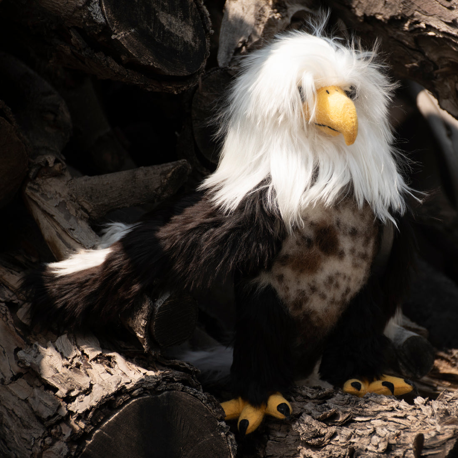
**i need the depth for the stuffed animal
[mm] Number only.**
533

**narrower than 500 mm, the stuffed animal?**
Yes.

